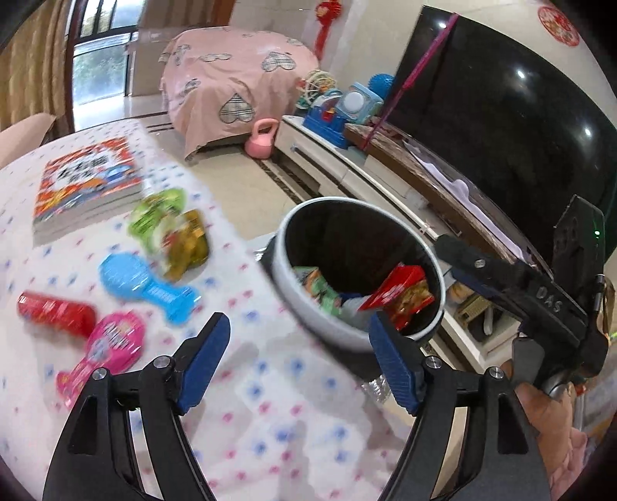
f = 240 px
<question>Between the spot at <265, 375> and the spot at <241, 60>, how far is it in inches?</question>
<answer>62.7 in</answer>
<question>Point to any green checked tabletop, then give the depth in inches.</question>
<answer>green checked tabletop not visible</answer>
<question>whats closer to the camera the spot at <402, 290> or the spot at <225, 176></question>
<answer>the spot at <402, 290></answer>
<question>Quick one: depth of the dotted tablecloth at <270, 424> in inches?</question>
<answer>5.5 in</answer>
